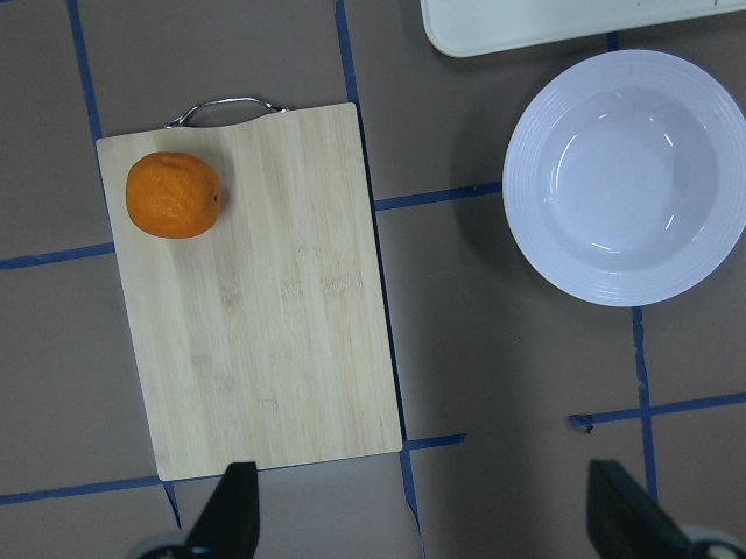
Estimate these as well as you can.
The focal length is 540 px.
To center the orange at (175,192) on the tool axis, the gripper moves 18 centimeters left and 10 centimeters up.
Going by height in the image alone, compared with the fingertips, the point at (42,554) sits lower.
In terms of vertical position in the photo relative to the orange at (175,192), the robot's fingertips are further down.
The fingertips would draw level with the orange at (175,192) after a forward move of 29 centimeters.
